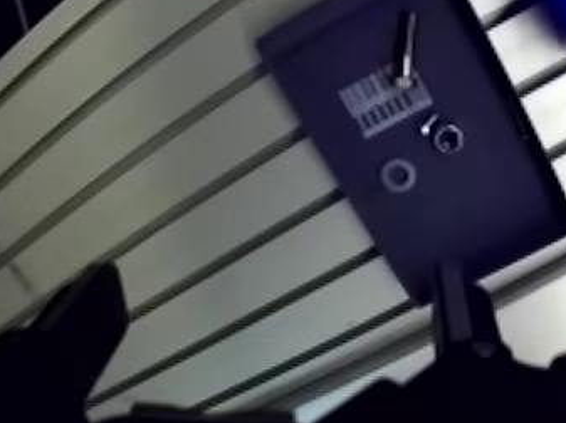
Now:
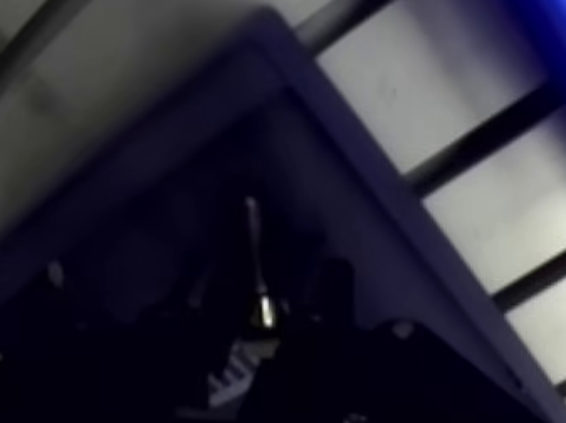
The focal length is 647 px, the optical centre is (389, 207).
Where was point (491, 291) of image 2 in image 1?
[513, 82]
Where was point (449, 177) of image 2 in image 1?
[497, 24]
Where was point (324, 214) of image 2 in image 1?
[442, 31]
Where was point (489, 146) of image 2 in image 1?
[513, 15]
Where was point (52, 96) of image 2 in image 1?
out of view
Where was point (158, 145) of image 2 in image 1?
out of view
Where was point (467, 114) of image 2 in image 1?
out of view
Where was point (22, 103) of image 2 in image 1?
out of view
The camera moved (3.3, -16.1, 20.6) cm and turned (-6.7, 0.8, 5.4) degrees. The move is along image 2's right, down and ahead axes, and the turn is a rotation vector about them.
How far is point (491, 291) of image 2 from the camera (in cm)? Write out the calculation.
Match in image 1: (513, 82)
Lens distortion: small
Corrected for the turn = (513, 82) rotated by (6.7, -0.8, -5.4) degrees = (491, -9)
Parallax in y = -9 - 291 = -300 px
Pixels from centre = -9 - 207 = -216 px
Depth = (focal length × move down - pixels from centre × move ahead) / parallax = (647 × (-16.1) - (-216) × 20.6) / (-300) = (-10416.7 - (-4449.6)) / (-300) = -5967.1 / (-300) = 19.9 cm
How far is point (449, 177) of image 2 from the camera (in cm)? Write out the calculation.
Match in image 1: (497, 24)
Lens distortion: too large to triangulate
Depth ≈ 18.1 cm
